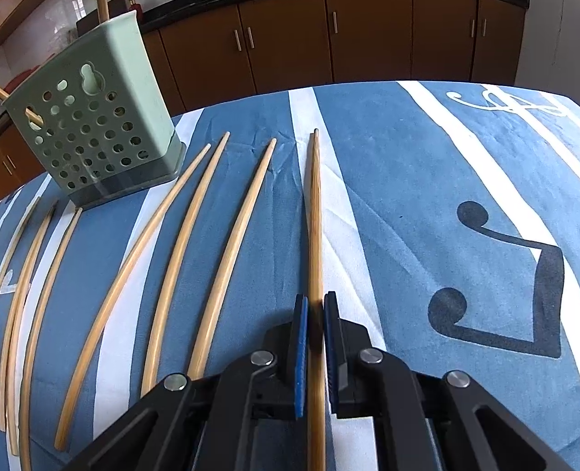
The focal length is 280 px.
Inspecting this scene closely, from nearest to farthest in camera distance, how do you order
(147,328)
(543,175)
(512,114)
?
(147,328) → (543,175) → (512,114)

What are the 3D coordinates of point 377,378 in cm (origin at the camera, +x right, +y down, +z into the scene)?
(2.3, 3.9, 6.7)

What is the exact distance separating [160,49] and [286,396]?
1.42m

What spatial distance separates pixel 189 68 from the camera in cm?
108.8

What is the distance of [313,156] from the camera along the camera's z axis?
7.92 inches

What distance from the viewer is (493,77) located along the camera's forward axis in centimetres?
110.3

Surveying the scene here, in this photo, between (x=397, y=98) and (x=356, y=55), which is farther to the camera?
(x=356, y=55)

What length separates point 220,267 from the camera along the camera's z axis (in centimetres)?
14.9

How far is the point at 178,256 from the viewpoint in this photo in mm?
159

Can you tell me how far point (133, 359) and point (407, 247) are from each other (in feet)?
0.53

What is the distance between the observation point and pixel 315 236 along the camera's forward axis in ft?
0.50

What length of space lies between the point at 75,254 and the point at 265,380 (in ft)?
0.69

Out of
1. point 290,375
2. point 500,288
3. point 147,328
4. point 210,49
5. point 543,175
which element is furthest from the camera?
point 210,49

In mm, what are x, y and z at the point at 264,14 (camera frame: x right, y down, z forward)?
(-133, -939, 930)

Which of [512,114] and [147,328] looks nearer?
[147,328]

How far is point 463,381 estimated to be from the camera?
0.06 metres

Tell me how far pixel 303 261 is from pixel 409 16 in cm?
137.8

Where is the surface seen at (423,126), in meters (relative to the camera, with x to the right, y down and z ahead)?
(0.116, -0.096, 0.214)

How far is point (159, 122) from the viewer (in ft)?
0.64

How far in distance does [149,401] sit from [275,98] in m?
0.30

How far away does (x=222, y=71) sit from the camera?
1.12m

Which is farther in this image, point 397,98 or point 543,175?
point 397,98

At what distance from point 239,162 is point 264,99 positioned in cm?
11.8
